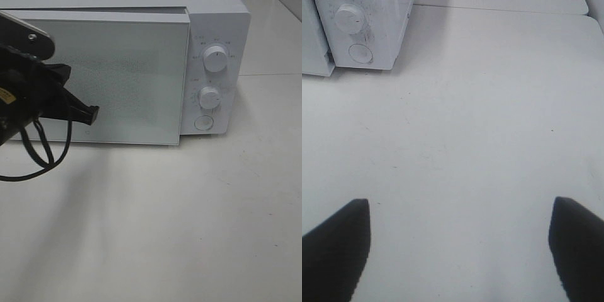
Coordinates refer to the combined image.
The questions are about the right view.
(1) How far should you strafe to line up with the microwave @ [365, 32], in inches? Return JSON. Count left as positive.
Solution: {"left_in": 5.2}
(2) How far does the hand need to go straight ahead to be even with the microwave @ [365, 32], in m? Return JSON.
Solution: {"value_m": 0.392}
